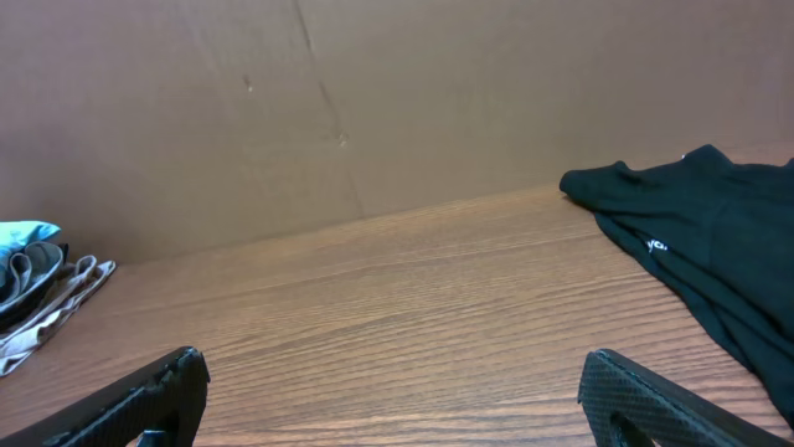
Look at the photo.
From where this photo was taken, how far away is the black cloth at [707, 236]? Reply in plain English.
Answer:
Roughly 36.8 cm from the viewpoint.
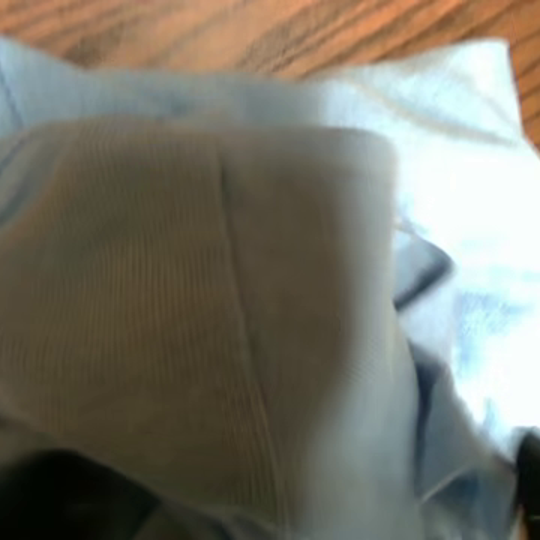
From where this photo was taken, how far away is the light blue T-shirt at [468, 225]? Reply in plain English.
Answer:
Roughly 15.8 cm from the viewpoint.
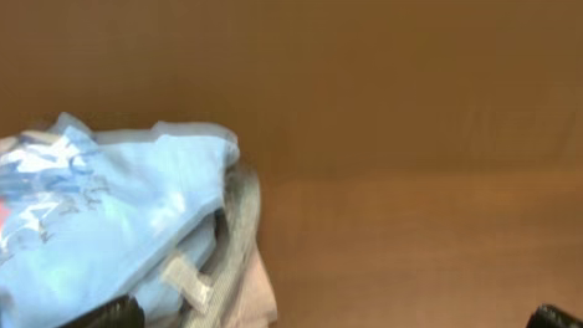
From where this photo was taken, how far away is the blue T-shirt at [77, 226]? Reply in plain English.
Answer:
Roughly 29.6 cm from the viewpoint.
